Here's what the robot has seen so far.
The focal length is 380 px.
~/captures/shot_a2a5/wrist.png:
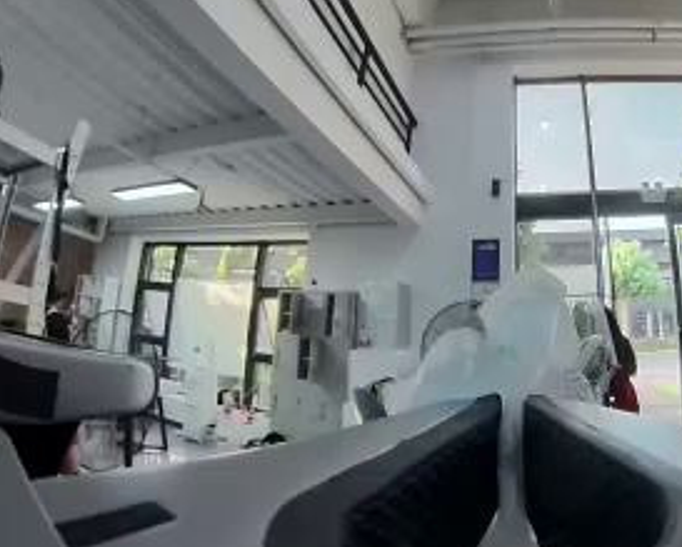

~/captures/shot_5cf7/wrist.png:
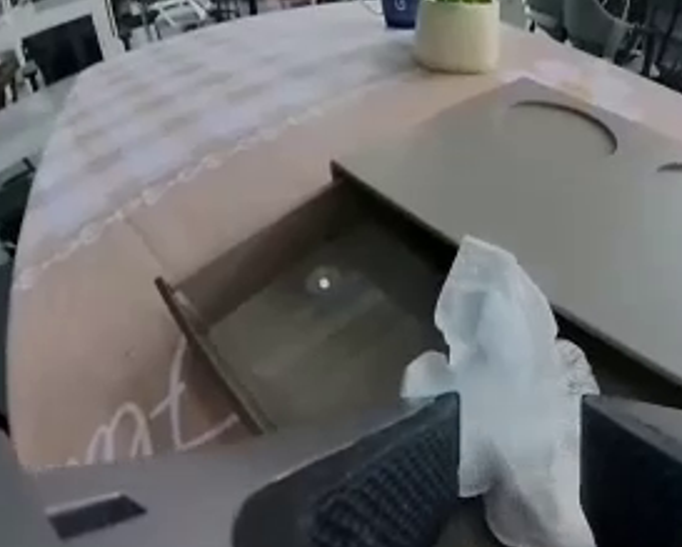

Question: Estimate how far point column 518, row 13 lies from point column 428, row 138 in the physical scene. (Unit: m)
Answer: About 3.51 meters

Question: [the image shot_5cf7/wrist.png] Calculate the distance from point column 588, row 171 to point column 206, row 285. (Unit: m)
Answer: About 0.20 meters

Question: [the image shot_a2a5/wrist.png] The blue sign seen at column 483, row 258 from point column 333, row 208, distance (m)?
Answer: About 1.99 meters

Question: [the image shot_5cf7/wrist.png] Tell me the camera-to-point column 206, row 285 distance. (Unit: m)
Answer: About 0.19 meters

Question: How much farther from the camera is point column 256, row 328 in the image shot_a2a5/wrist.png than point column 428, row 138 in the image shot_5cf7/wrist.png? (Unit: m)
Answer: 5.43 meters

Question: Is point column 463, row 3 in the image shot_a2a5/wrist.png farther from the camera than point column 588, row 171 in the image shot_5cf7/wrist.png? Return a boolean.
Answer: True

